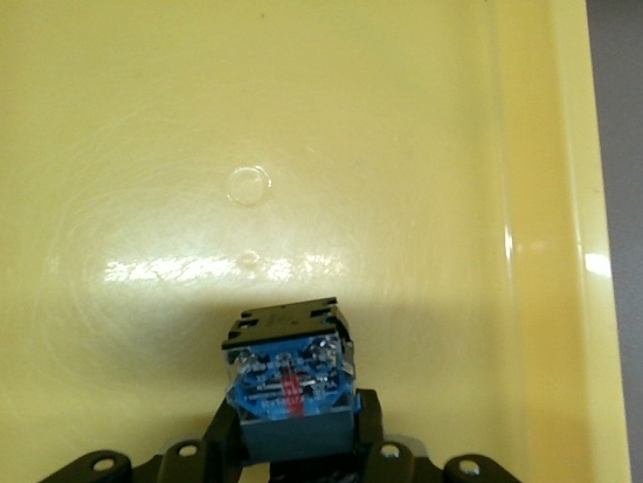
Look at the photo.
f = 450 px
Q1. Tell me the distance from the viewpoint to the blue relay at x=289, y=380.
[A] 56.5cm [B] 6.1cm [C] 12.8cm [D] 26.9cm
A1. C

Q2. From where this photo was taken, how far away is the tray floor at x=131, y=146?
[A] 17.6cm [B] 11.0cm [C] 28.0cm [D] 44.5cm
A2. A

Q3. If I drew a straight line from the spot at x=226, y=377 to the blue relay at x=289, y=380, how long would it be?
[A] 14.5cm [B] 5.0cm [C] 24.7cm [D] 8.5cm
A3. B

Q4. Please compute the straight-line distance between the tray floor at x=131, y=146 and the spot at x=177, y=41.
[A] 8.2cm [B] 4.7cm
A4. B

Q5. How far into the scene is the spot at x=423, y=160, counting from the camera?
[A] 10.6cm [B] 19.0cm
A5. B

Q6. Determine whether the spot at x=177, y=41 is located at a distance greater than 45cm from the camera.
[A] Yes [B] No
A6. B

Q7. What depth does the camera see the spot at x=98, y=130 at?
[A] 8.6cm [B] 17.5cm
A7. B

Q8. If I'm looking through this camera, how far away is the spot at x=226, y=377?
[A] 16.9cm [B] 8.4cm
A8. A

